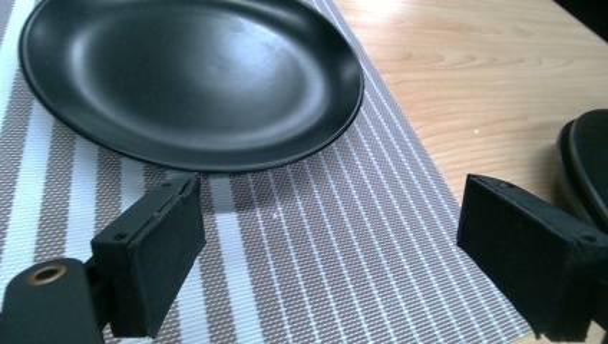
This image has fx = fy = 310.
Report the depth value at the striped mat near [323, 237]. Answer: The depth is 17.6 centimetres.
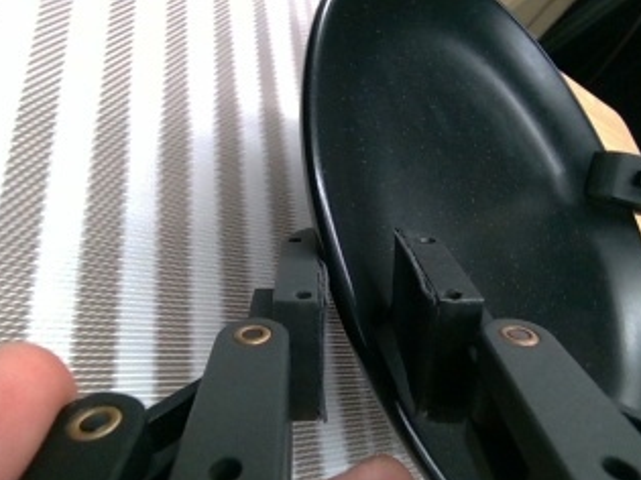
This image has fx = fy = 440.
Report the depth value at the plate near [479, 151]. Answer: The depth is 20.3 centimetres.
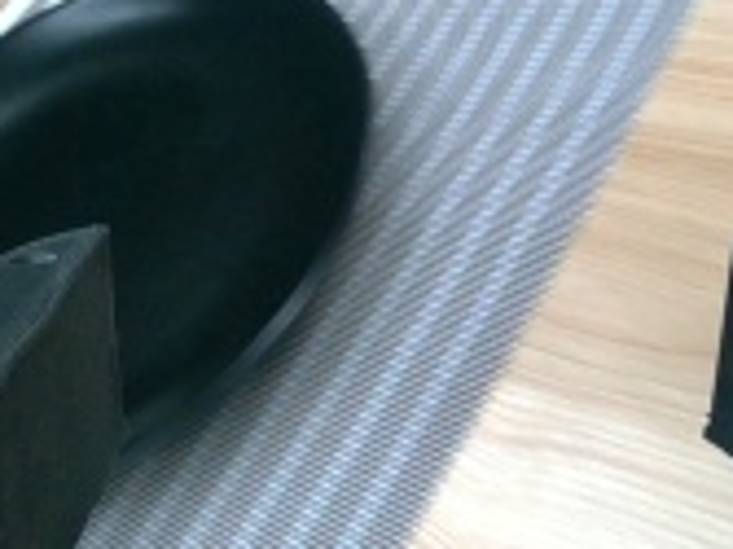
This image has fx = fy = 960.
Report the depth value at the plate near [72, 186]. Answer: The depth is 32.9 centimetres.
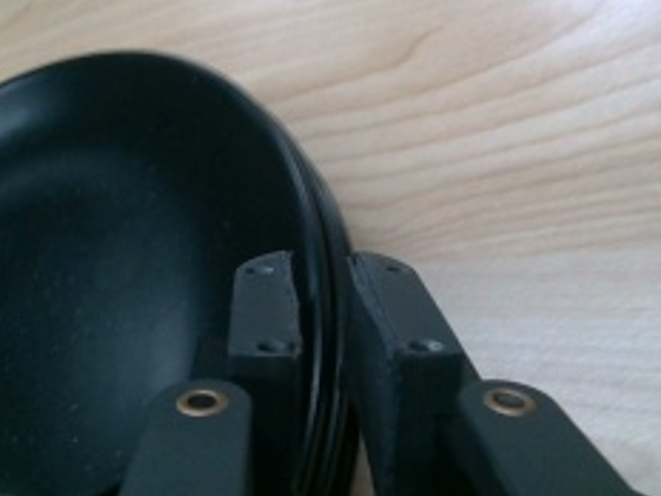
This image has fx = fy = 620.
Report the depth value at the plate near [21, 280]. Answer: The depth is 19.0 centimetres.
